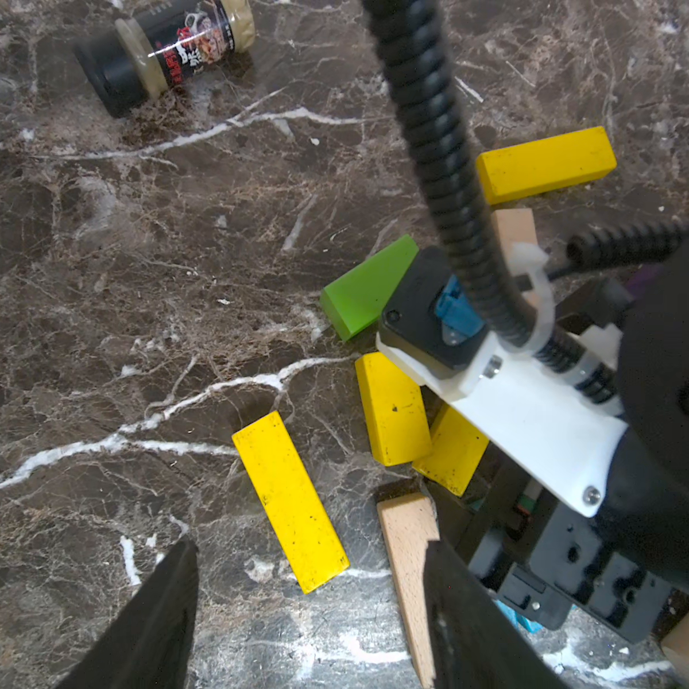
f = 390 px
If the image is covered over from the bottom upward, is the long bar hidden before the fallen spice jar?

Yes

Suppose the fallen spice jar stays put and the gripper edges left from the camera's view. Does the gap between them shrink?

Yes

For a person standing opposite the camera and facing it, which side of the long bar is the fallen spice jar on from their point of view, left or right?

Right

